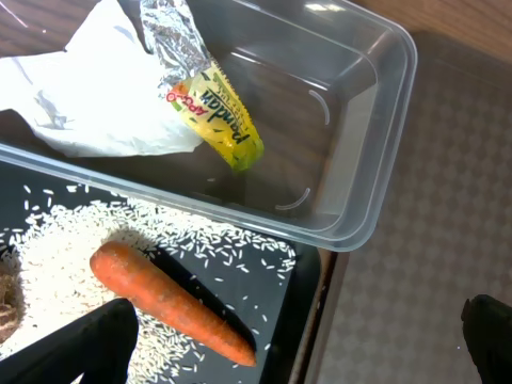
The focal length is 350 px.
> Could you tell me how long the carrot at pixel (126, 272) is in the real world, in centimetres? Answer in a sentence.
The real-world length of the carrot at pixel (126, 272) comes to approximately 13.2 cm.
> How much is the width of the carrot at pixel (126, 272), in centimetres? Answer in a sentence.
For the carrot at pixel (126, 272), the width is 2.3 cm.
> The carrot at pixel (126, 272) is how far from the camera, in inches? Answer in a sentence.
The carrot at pixel (126, 272) is at a depth of 8.6 in.
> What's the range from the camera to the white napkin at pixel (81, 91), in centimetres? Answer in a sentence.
Relative to the camera, the white napkin at pixel (81, 91) sits at a depth of 23.2 cm.
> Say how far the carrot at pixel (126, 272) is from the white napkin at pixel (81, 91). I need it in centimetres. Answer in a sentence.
The vector from the carrot at pixel (126, 272) to the white napkin at pixel (81, 91) has a length of 12.5 cm.
